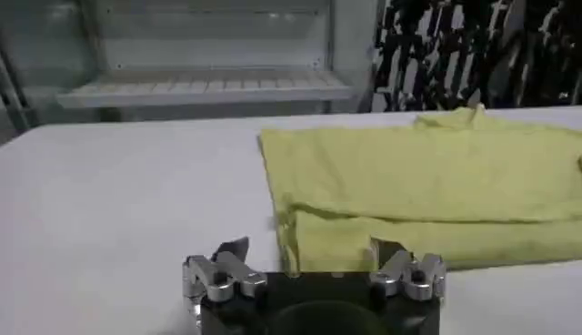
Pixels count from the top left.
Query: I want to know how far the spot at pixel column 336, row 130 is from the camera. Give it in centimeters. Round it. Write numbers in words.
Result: forty-six centimetres
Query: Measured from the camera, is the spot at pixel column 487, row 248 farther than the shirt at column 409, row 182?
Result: no
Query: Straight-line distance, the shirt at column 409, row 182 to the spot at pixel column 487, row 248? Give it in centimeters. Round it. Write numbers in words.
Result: eleven centimetres
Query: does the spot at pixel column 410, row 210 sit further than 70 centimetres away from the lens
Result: no
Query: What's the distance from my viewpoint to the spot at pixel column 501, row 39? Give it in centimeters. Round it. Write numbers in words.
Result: one hundred twenty-eight centimetres
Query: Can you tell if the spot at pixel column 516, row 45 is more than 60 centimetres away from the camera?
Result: yes
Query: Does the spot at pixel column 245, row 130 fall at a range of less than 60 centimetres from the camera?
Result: yes
